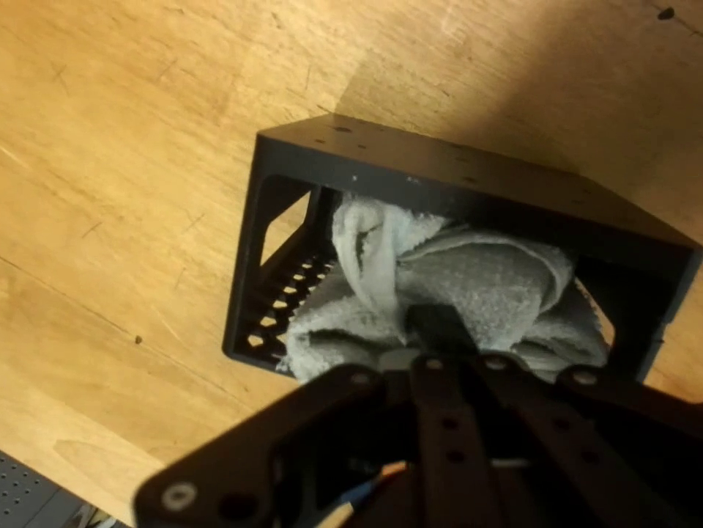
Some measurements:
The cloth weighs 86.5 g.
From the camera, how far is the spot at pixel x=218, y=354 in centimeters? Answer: 34.5
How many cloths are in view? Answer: Just one
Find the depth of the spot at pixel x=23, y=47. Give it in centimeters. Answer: 30.2
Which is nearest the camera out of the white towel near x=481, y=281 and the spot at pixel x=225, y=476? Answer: spot at pixel x=225, y=476
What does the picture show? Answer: A dark gripper reaches towards a crumpled pale cloth inside an open black box-like frame on a wooden surface.
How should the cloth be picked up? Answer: Pinch a loose fold and lift
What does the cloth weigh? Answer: The cloth weighs 86.5 g.
